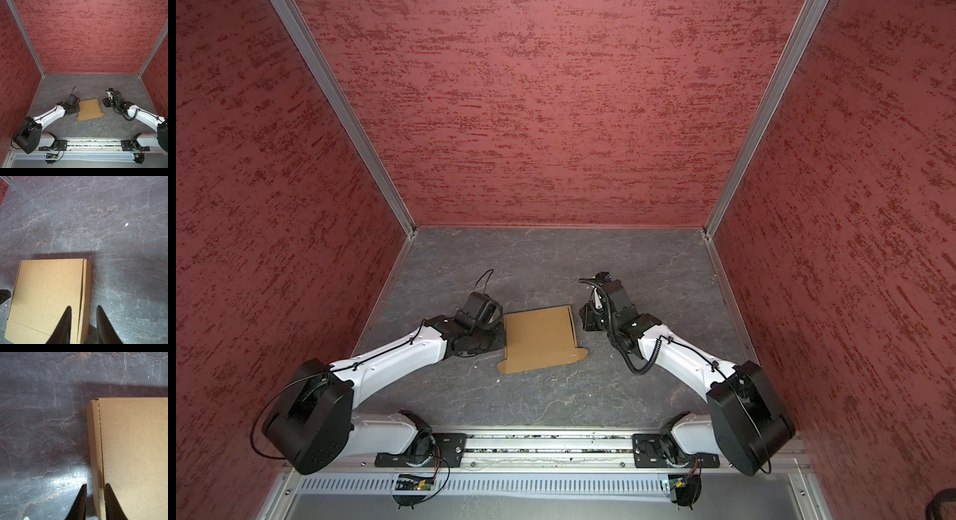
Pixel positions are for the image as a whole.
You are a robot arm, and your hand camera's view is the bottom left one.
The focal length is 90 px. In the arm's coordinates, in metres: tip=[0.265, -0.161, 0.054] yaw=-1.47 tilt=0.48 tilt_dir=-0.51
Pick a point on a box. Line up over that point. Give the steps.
Box: pixel (156, 453)
Spot straight below the gripper: (85, 469)
Error right in the picture ≈ 0.084 m
Error up in the picture ≈ 0.026 m
Picture right, in the arm's axes = (cos(yaw), sin(yaw)) = (cos(-1.47), sin(-1.47)) = (0.101, -0.995)
Picture up, in the arm's axes = (-sin(yaw), cos(yaw)) = (0.995, 0.101)
Move = error right · picture right + error up · picture up = 0.084 · (0.101, -0.995) + 0.026 · (0.995, 0.101) = (0.034, -0.081) m
Target = tip + move = (0.265, -0.161) + (0.034, -0.081) = (0.299, -0.242) m
Length of the move = √(0.034² + (-0.081)²) = 0.088 m
Lined up already (within 0.02 m)? 0.088 ≥ 0.02, so no
